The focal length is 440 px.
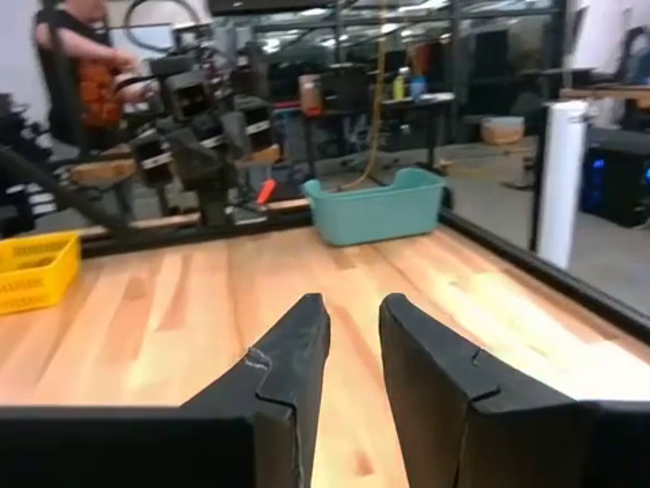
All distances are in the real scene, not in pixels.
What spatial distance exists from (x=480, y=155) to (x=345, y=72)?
2.313 metres

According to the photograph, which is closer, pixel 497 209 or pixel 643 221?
pixel 643 221

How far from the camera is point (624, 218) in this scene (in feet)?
9.687

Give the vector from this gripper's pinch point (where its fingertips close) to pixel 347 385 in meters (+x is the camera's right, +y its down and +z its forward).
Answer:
(0.010, 0.100, 0.259)

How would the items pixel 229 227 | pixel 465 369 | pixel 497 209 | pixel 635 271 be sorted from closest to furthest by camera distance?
pixel 465 369, pixel 229 227, pixel 635 271, pixel 497 209

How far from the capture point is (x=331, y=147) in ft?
13.856

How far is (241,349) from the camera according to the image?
1.410ft

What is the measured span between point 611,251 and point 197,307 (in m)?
2.730

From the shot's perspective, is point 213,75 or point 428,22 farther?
point 428,22

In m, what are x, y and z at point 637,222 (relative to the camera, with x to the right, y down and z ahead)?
(2.042, -0.138, 2.899)

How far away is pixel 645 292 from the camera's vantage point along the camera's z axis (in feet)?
6.917

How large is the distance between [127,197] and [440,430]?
73.54 inches

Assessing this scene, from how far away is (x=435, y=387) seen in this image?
0.238 ft

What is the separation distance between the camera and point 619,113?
139.51 inches

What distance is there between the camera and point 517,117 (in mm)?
4985

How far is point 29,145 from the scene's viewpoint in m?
1.673

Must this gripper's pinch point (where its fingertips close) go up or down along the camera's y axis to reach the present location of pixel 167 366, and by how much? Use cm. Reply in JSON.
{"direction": "down", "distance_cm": 9.7}

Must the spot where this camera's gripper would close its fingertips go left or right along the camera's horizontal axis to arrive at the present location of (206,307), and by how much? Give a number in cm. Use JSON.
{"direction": "left", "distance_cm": 14.8}

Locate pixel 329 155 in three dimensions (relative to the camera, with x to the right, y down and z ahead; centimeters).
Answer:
(4.4, -85.6, 425.8)

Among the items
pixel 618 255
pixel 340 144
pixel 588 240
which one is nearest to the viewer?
pixel 618 255

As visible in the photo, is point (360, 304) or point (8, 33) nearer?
point (360, 304)

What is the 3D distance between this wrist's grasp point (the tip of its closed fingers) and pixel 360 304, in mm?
394

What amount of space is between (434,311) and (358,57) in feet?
14.323

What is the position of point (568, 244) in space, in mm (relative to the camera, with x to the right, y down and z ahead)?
(1054, 2, 1925)

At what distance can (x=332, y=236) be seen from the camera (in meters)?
0.664

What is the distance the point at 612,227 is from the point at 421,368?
11.226ft
